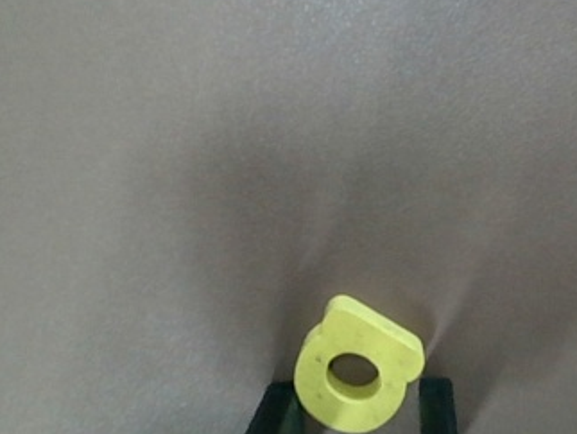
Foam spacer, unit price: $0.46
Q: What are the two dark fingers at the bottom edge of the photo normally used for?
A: Gripping and holding objects
Q: distance camera the point at x=43, y=138
Tell me briefly.
A: Roughly 15.8 cm from the viewpoint.
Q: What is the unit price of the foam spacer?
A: $0.46
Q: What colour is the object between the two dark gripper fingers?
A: The object is yellow.
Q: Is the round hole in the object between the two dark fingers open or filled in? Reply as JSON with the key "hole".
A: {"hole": "open"}
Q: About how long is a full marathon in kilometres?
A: A full marathon is about 42.2 kilometres long.
Q: Estimate the distance from the camera to the yellow round-bowled letter located at x=357, y=368. Tell me briefly.
A: Roughly 15.8 cm.
